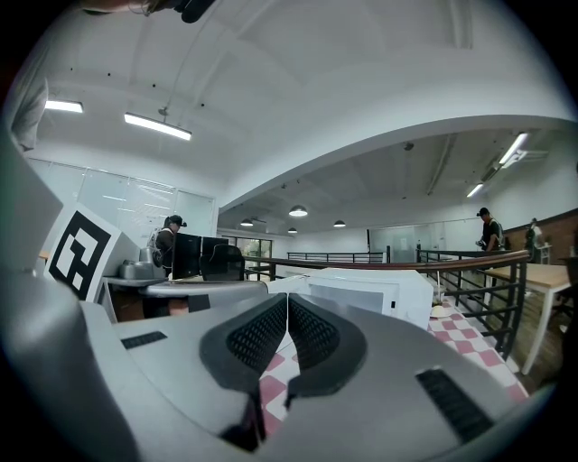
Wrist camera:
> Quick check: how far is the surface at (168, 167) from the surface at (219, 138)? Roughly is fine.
Just about 1.4m.
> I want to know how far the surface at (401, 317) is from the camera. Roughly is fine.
Roughly 0.3m.
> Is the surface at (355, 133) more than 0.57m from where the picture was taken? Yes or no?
Yes
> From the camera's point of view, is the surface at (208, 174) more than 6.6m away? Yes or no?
No
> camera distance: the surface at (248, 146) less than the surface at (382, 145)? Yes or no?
No
